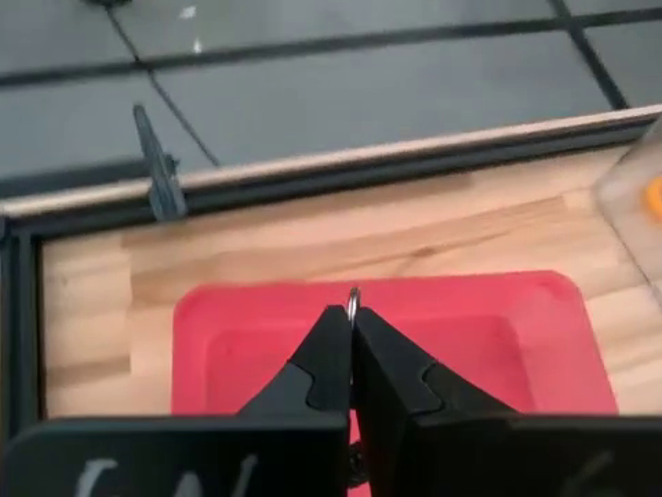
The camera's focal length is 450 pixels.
From the camera's point of view, which is nearer: the spot at pixel x=473, y=249 or the spot at pixel x=269, y=57?
Answer:
The spot at pixel x=473, y=249
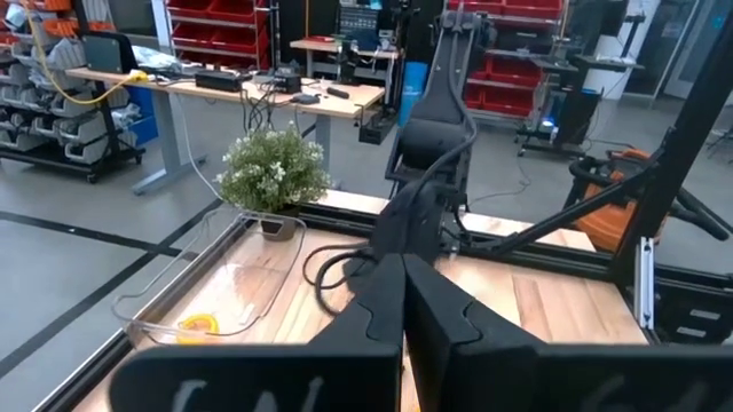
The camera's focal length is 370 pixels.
From the camera's point of view, which is nearer: the spot at pixel x=64, y=71 or the spot at pixel x=222, y=151?
Answer:
The spot at pixel x=64, y=71
